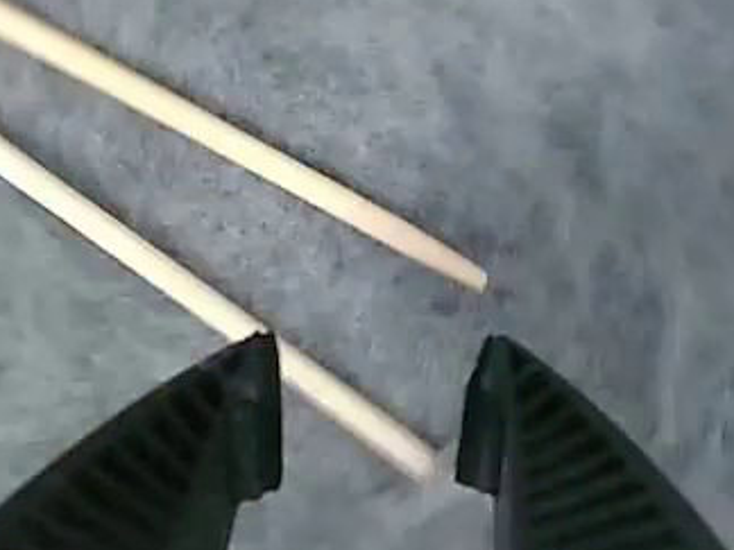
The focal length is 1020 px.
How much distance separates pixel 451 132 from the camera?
7.98 inches

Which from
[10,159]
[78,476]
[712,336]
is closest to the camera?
[78,476]

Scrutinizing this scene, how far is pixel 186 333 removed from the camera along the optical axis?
19.9 cm

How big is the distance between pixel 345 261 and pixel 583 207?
50 mm

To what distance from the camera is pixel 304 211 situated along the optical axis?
0.200 meters

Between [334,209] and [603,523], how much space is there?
111mm

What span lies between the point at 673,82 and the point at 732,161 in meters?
0.021

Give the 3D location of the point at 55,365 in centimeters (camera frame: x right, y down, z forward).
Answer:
(-5.9, 1.7, 19.4)

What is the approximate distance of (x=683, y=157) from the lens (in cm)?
21.1

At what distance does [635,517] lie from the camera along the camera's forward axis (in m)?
0.099

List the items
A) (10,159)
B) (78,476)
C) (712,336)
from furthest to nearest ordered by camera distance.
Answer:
(712,336) → (10,159) → (78,476)

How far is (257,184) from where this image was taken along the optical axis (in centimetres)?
19.8

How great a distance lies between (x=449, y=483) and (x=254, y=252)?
0.202ft

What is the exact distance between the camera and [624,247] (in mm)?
211

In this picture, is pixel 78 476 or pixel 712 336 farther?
pixel 712 336

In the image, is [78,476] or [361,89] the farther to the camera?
[361,89]

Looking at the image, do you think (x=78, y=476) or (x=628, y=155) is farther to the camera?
(x=628, y=155)

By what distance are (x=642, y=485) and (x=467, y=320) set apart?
105 millimetres

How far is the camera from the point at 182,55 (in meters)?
0.191

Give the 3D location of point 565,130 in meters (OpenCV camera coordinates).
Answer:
(0.040, -0.029, 0.206)

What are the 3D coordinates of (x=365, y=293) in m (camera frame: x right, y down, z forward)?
(0.000, 0.004, 0.204)

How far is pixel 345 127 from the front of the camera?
19.9 centimetres

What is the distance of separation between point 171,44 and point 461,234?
6.8 centimetres
